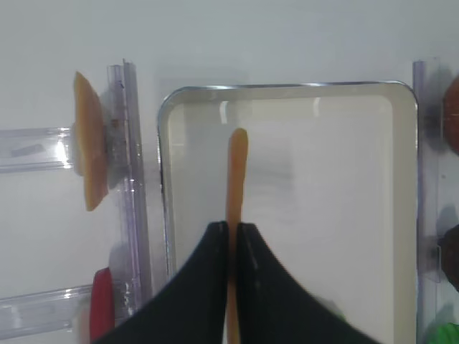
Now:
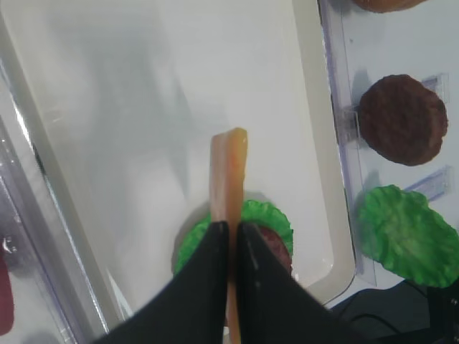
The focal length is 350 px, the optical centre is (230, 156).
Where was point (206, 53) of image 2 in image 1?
[308, 168]
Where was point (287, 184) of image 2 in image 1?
[359, 298]
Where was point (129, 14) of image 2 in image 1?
[254, 130]
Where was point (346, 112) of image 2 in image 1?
[429, 242]
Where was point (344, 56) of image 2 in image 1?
[435, 190]
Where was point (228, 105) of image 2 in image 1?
[318, 215]
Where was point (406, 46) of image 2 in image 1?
out of view
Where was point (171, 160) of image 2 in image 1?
hidden
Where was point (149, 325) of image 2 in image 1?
on the gripper
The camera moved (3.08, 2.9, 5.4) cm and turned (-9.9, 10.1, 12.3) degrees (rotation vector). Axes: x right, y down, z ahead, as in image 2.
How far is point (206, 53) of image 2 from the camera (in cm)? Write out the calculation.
Match in image 1: (308, 168)
Lens distortion: small
Corrected for the turn = (308, 168) rotated by (9.9, -10.1, -12.3) degrees = (240, 98)
Parallax in y = 98 − 53 = 45 px
Pixels from centre = 98 − 156 = -58 px
Depth = (focal length × move down − pixels from centre × move ahead) ÷ parallax = (350 × 2.9 − (-58) × 5.4) ÷ 45 = (1015 − (-313.2)) ÷ 45 = 1328.2 ÷ 45 = 29.5 cm
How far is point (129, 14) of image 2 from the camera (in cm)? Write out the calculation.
Match in image 1: (254, 130)
Lens distortion: small
Corrected for the turn = (254, 130) rotated by (9.9, -10.1, -12.3) degrees = (179, 70)
Parallax in y = 70 − 14 = 56 px
Pixels from centre = 70 − 156 = -86 px
Depth = (focal length × move down − pixels from centre × move ahead) ÷ parallax = (350 × 2.9 − (-86) × 5.4) ÷ 56 = (1015 − (-464.4)) ÷ 56 = 1479.4 ÷ 56 = 26.4 cm
